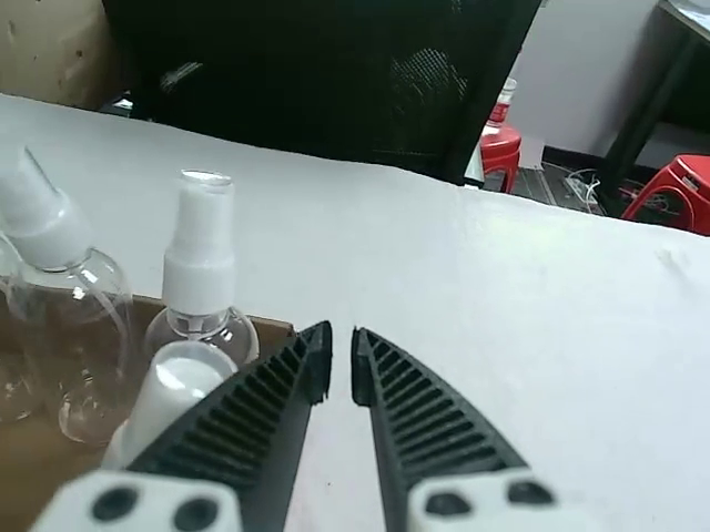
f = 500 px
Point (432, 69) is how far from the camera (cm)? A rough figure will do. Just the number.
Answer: 55
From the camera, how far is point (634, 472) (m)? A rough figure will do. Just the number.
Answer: 0.29
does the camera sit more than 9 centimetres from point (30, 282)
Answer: yep
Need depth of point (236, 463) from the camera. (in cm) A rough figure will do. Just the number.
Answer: 9
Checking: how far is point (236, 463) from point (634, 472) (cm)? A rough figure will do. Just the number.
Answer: 29
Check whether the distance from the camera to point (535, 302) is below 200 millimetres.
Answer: nope
